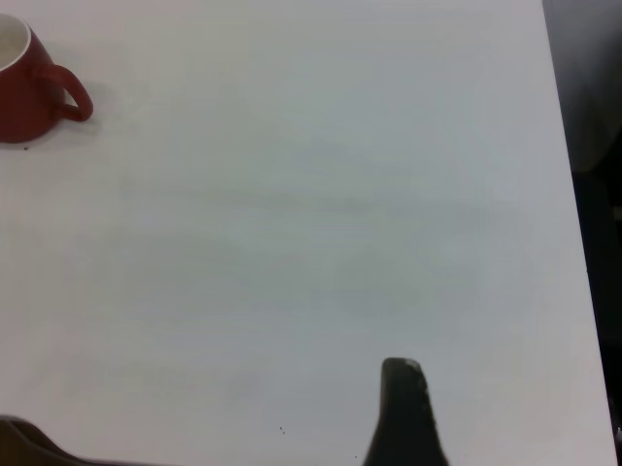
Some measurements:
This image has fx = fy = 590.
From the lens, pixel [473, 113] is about sixty centimetres away.
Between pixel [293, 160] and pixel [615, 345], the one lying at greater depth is pixel [615, 345].
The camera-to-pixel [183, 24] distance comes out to sixty-four centimetres.
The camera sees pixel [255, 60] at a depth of sixty-two centimetres.
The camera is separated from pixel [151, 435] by forty-four centimetres.
